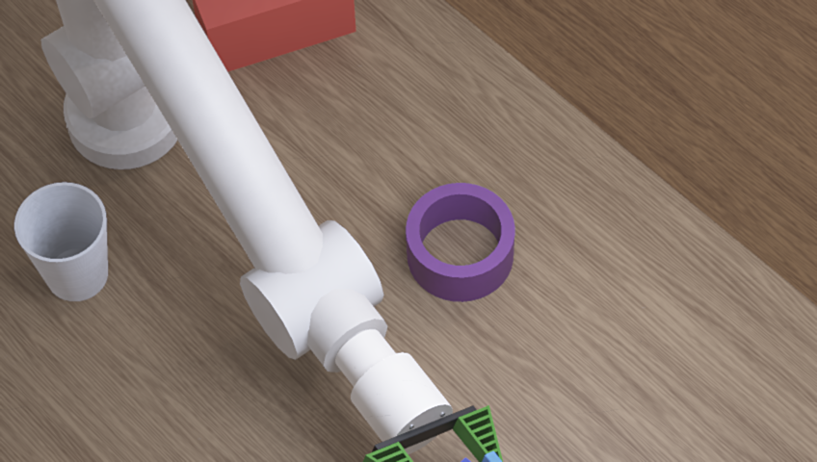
Measured from the camera, the point at (192, 319) is 1.99 metres away.
The z-distance from the camera to the cup near (63, 235) is 2.00 metres.
Measured in 3D, the distance from the point at (192, 319) to the cup near (63, 235) is 0.15 metres.
Measured from the camera, the point at (573, 294) is 1.99 metres away.
The actual distance between the point at (407, 31) and the point at (573, 294) is close to 0.34 metres.
Of the point at (407, 31) and the point at (415, 432), the lower depth value goes to the point at (415, 432).
The straight-line distance between the point at (426, 271) and the point at (415, 432) is 0.21 metres.
Seen from the camera, the point at (426, 271) lies at a depth of 1.96 metres.
